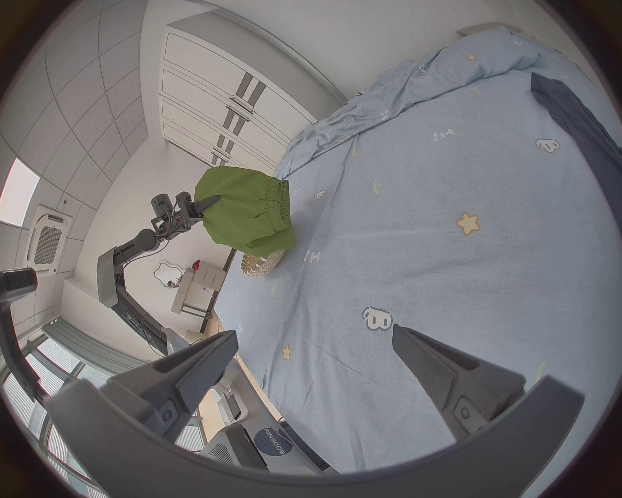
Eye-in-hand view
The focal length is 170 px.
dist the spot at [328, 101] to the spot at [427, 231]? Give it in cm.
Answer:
153.4 centimeters.
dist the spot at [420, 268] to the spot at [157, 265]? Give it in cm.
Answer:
380.6 centimeters.
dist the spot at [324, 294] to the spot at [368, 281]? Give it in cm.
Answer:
10.6 centimeters.
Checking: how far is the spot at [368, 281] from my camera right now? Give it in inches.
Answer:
11.2 inches.
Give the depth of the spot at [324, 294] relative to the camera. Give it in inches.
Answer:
13.7 inches.
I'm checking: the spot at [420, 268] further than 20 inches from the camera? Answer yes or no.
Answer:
No.
